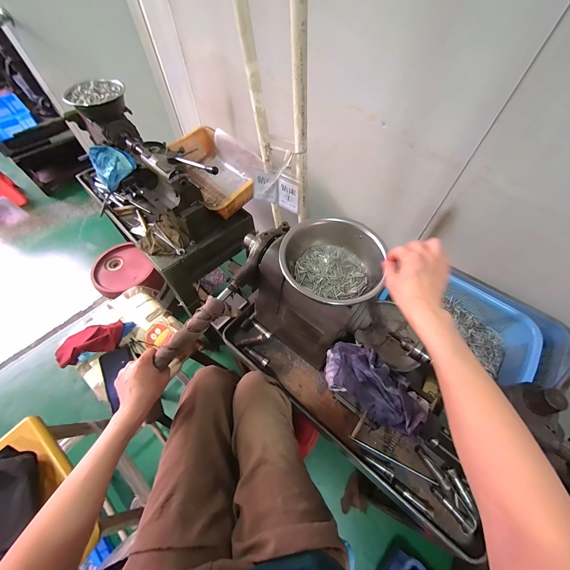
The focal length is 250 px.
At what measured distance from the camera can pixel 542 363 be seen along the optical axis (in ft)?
1.865

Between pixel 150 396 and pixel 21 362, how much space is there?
1.573 m

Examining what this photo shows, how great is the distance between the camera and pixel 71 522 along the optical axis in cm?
29.9

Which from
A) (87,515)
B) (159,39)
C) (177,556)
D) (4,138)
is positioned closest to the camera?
(87,515)

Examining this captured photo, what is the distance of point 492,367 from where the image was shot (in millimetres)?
602

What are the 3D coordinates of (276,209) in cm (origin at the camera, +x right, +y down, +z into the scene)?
(-2.5, -21.4, 71.8)

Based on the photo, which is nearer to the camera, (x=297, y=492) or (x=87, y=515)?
(x=87, y=515)

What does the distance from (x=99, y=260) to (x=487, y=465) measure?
1557mm

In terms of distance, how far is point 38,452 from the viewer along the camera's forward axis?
0.530 meters

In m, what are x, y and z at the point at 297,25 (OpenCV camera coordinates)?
(0.018, -0.376, 0.367)

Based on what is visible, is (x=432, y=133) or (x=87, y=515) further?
(x=432, y=133)

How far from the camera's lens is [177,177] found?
706 mm

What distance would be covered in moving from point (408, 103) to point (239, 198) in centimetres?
55.2

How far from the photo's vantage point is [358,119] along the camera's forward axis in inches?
27.39

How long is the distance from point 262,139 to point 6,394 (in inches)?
70.59

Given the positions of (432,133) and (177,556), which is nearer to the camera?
(177,556)

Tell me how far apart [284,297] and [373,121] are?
54.6 cm

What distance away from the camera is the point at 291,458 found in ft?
1.427

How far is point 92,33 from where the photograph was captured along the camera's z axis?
1.512 m

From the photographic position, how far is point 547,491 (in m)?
0.200

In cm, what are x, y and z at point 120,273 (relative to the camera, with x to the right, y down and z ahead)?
(-82.6, -5.5, 127.3)

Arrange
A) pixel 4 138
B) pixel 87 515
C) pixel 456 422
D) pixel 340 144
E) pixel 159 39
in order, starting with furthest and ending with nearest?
pixel 4 138 → pixel 159 39 → pixel 340 144 → pixel 87 515 → pixel 456 422

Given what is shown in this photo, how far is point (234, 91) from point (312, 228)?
2.909 ft
